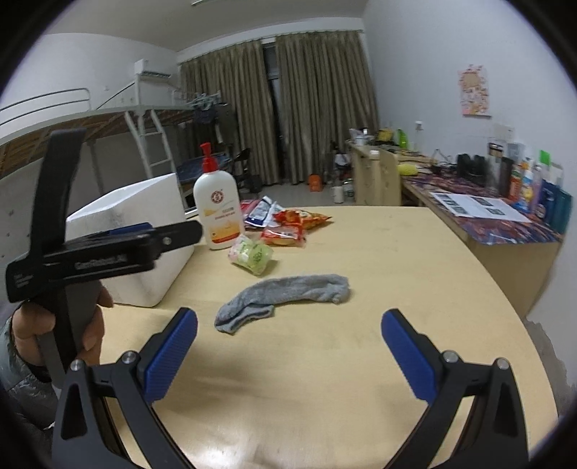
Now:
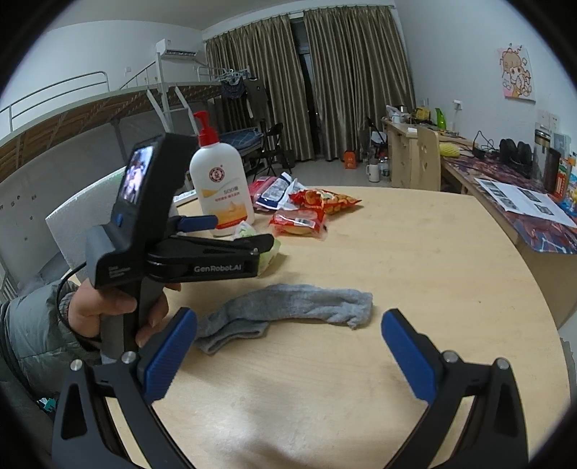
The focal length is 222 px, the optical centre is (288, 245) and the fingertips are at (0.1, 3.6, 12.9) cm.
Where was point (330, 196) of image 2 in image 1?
[307, 214]
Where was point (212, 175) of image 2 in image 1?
[213, 198]
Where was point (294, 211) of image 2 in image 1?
[278, 227]
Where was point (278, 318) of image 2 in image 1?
[281, 301]
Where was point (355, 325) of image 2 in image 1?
[337, 301]
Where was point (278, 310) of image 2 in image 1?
[281, 294]
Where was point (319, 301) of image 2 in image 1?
[311, 284]
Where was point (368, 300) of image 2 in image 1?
[345, 281]
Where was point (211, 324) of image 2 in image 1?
[230, 308]
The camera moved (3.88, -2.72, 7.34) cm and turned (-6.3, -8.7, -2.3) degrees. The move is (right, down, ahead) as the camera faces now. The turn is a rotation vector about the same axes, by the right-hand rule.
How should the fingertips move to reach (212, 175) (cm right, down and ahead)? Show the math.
In image 1: (213, 198)
Lens distortion: small
With the camera's turn undone = (213, 198) rotated by (6.3, 8.7, 2.3) degrees = (250, 172)
Disparity in x = 250 - 212 = 38 px
Pixels from centre = 250 - 288 = -38 px
Depth = (focal length × move right - pixels from centre × move ahead) / disparity = (222 × 3.88 - (-38) × 7.34) / 38 = (861.36 - (-278.92)) / 38 = 1140.28 / 38 = 30.0 cm
Right of the camera ≈ -11.2 cm
Down from the camera ≈ -10.2 cm
From the fingertips = (right, down, depth) - fingertips = (-11.2, -10.2, 30.0) - (0.1, 3.6, 12.9) = (-11.3, -13.8, 17.1) cm
Would closing now pinch that exact spot? no
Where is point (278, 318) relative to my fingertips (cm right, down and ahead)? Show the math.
In image 1: (281, 301)
Lens distortion: small
With the camera's turn undone = (281, 301) rotated by (6.3, 8.7, 2.3) degrees = (313, 276)
Disparity in y = 276 - 318 = -42 px
Pixels from centre = 276 - 245 = 31 px
Depth = (focal length × move down - pixels from centre × move ahead) / disparity = (222 × (-2.72) - 31 × 7.34) / (-42) = (-603.84 - 227.54) / (-42) = -831.38 / (-42) = 19.8 cm
Right of the camera ≈ -0.9 cm
Down from the camera ≈ 6.8 cm
From the fingertips = (right, down, depth) - fingertips = (-0.9, 6.8, 19.8) - (0.1, 3.6, 12.9) = (-1.0, 3.2, 6.9) cm
Would closing now pinch that exact spot? no
